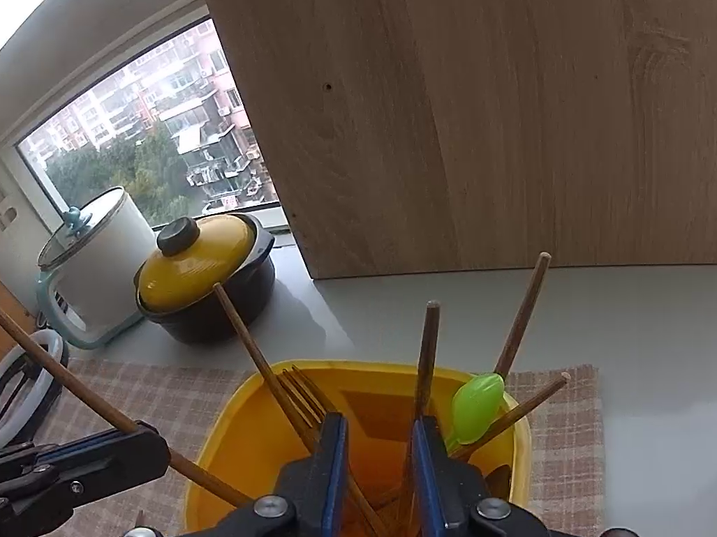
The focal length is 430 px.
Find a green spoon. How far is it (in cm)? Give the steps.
Pixel: (475, 402)
Opposite edges: (470, 443), (481, 375)
Span in pixels = sqrt((481 - 470)^2 + (443 - 375)^2) = 69 px
Real span ≈ 2.7 cm
Depth = focal length * real span / span in pixels = 430 * 2.7 / 69 = 16.8 cm
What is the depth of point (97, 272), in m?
0.475
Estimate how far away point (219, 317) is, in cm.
42.8
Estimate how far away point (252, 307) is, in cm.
45.1
